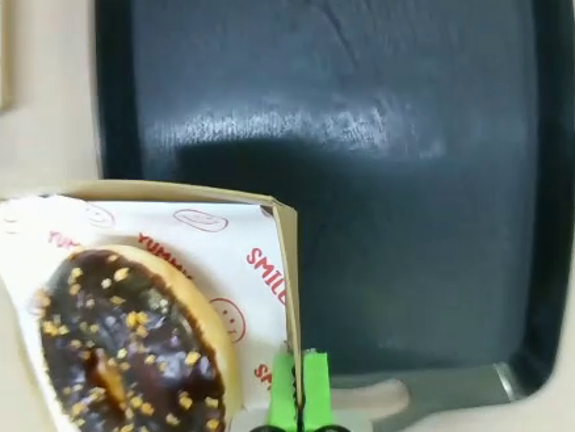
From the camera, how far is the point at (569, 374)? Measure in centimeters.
Roughly 31.6 centimeters
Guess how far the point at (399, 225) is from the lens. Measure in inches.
Roughly 11.4 inches
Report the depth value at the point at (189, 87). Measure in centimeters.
Roughly 27.7 centimeters
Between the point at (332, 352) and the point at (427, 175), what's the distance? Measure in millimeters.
Roughly 132 millimeters
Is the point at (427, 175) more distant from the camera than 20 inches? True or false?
False
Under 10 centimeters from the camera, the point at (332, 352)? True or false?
False
